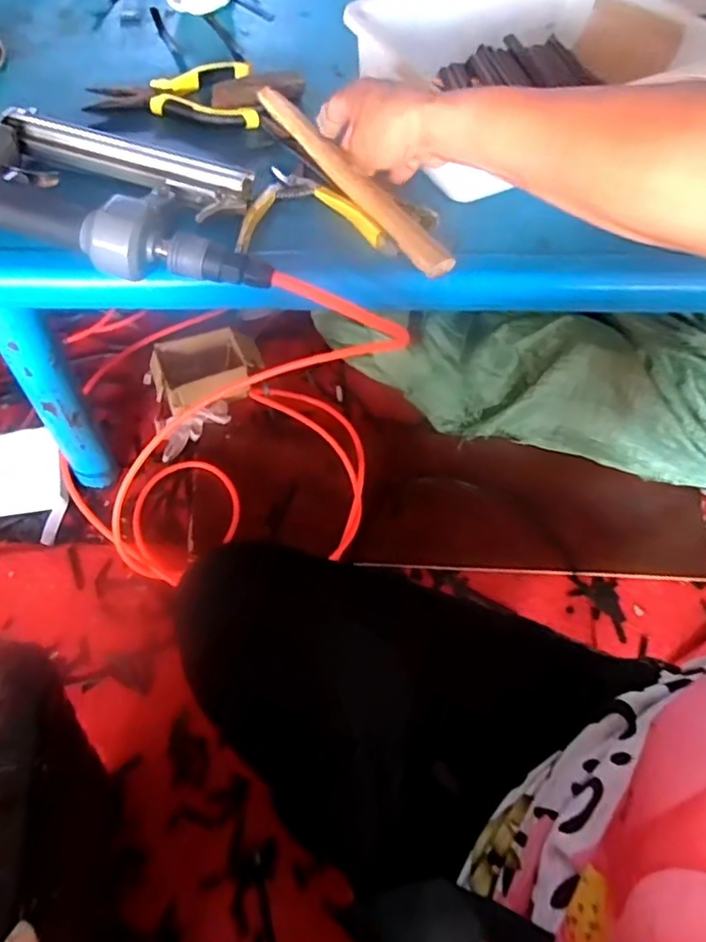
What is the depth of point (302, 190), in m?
0.478
